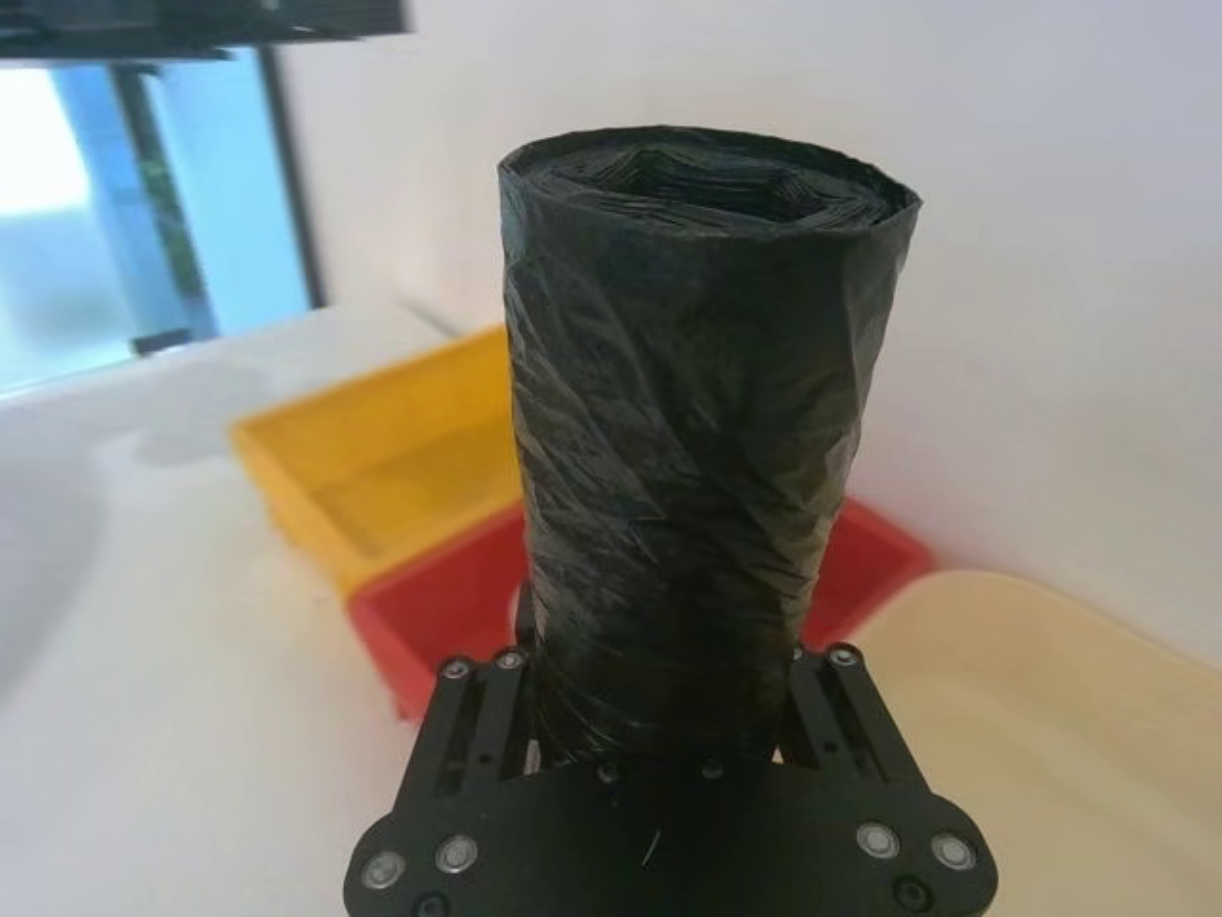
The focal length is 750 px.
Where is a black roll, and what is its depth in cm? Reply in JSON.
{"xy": [701, 276], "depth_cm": 7.5}
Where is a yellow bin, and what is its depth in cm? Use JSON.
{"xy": [388, 463], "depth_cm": 53.8}
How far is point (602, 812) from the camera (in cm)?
10.7
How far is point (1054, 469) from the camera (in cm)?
33.8
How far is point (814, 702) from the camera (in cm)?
13.9
